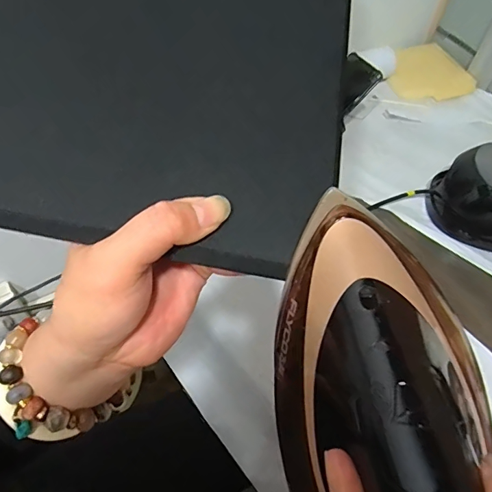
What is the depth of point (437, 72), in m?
0.875
